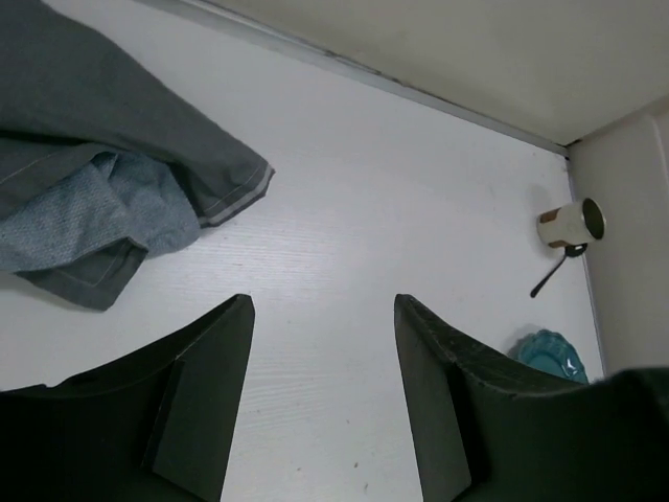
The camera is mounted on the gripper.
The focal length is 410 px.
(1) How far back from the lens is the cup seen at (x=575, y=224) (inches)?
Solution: The cup seen at (x=575, y=224) sits about 27in away.
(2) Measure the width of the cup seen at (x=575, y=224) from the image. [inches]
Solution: About 3in.
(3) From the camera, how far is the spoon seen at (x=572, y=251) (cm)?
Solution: 77cm, roughly.
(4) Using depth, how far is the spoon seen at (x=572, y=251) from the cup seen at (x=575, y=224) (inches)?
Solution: Approximately 4in.
